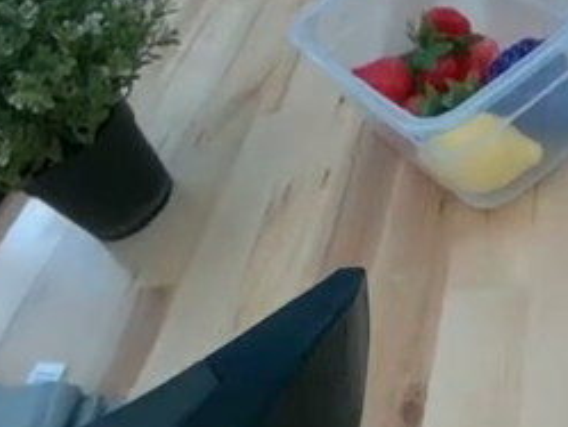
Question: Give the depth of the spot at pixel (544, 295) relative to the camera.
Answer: ~335mm

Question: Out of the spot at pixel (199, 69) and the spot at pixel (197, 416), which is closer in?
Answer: the spot at pixel (197, 416)

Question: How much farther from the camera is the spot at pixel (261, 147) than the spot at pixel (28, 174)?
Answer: ~77mm

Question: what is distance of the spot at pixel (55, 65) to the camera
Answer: ~410mm

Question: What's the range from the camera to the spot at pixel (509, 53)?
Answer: ~391mm

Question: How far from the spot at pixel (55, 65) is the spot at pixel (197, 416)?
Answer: ~371mm

